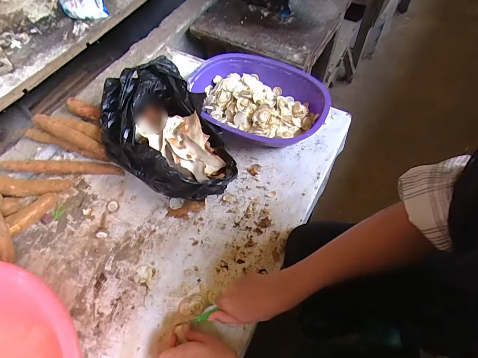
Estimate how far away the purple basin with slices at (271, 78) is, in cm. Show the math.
Endpoints: (191, 73), (324, 122)
Real size ≈ 31.2 cm
Apparent size = √((324 − 191)² + (122 − 73)²) = 142 px
Focal length ≈ 280 px
Depth = focal length × real size ÷ apparent size = 280 × 31.2 ÷ 142 = 61.5 cm
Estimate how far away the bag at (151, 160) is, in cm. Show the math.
Endpoints: (123, 69), (204, 200)
Real size ≈ 30.5 cm
Apparent size = √((204 − 123)² + (200 − 69)²) = 154 px
Depth = focal length × real size ÷ apparent size = 280 × 30.5 ÷ 154 = 55.5 cm
